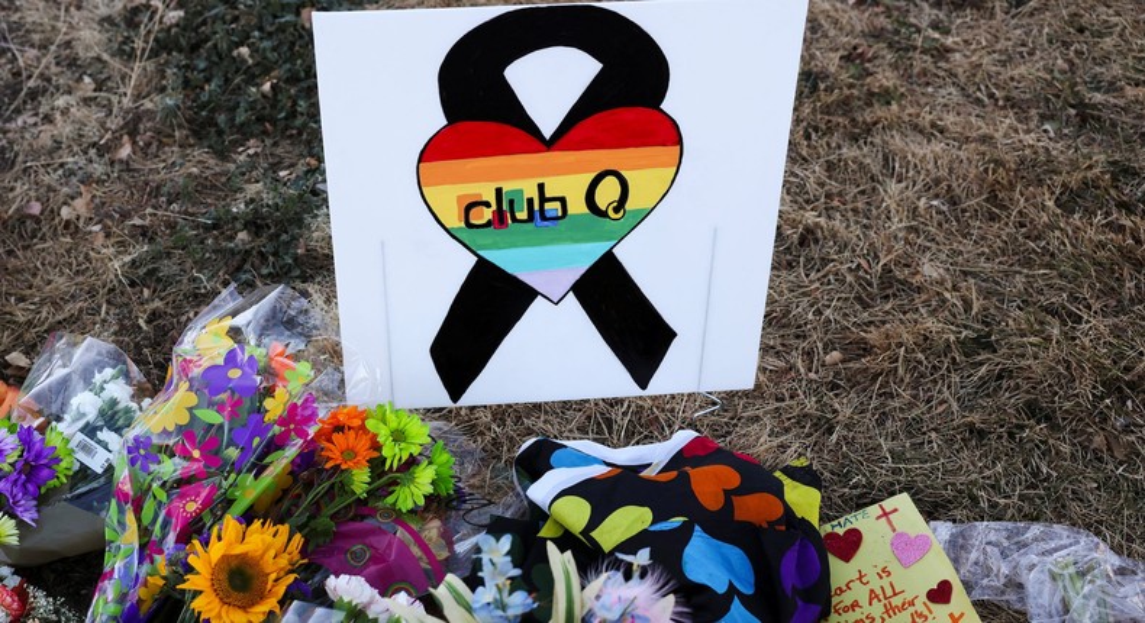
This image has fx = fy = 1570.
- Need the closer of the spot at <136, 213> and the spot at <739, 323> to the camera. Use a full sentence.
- Looking at the spot at <136, 213> and the spot at <739, 323>, the camera sits closer to the spot at <739, 323>.
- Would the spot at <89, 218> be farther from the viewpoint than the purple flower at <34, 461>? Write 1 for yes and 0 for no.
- 1
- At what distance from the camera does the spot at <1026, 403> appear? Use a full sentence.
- The distance from the camera to the spot at <1026, 403> is 244 cm.
